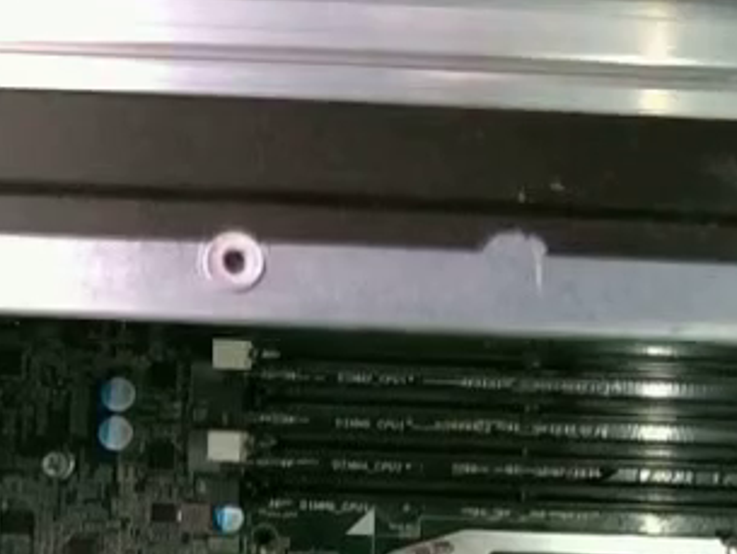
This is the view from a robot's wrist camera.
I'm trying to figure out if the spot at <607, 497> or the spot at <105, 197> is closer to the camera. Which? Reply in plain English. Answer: In this photo, of the spot at <607, 497> and the spot at <105, 197>, the one closer to the camera is the spot at <105, 197>.
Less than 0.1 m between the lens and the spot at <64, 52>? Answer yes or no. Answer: no
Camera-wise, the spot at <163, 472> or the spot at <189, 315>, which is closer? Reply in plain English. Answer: Of the spot at <163, 472> and the spot at <189, 315>, nearest the camera position is the spot at <189, 315>.
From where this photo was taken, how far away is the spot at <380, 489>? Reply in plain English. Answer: The spot at <380, 489> appears at a camera distance of 0.223 m.
